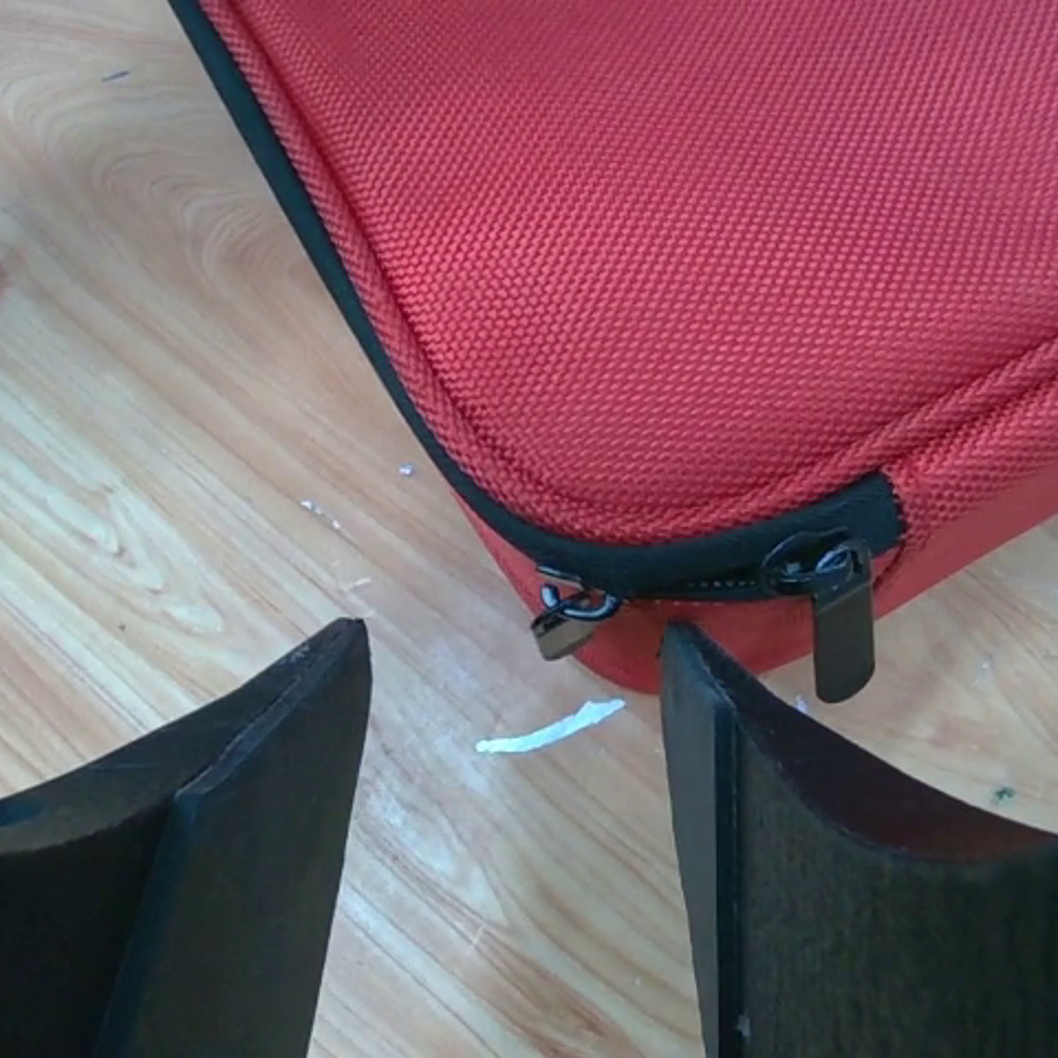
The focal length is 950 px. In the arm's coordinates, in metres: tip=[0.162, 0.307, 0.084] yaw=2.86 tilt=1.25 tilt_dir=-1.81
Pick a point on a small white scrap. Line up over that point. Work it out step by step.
Small white scrap: pixel (600, 710)
Where the gripper would land: (560, 721)
Gap right in the image ≈ 0.009 m
Gap up in the image ≈ 0.002 m
Image right, in the arm's axes = (cos(yaw), sin(yaw)) = (cos(2.86), sin(2.86)) = (-0.961, 0.278)
Image up, in the arm's axes = (-sin(yaw), cos(yaw)) = (-0.278, -0.961)
Move = gap right · image right + gap up · image up = 0.009 · (-0.961, 0.278) + 0.002 · (-0.278, -0.961) = (-0.009, 0.001) m
New position = tip + move = (0.162, 0.307) + (-0.009, 0.001) = (0.153, 0.308) m
Length of the move = √((-0.009)² + 0.001²) = 0.009 m
Lined up already (within 0.02 m)? 0.009 < 0.02, so yes
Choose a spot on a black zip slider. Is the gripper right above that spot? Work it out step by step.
Black zip slider: pixel (814, 567)
Where the gripper would land: (560, 721)
Gap right in the image ≈ 0.044 m
Gap up in the image ≈ 0.005 m
Image right, in the arm's axes = (cos(yaw), sin(yaw)) = (cos(2.86), sin(2.86)) = (-0.961, 0.278)
Image up, in the arm's axes = (-sin(yaw), cos(yaw)) = (-0.278, -0.961)
Move = gap right · image right + gap up · image up = 0.044 · (-0.961, 0.278) + 0.005 · (-0.278, -0.961) = (-0.044, 0.007) m
New position = tip + move = (0.162, 0.307) + (-0.044, 0.007) = (0.118, 0.314) m
Length of the move = √((-0.044)² + 0.007²) = 0.045 m
Lined up (within 0.02 m)? 0.045 ≥ 0.02, so no
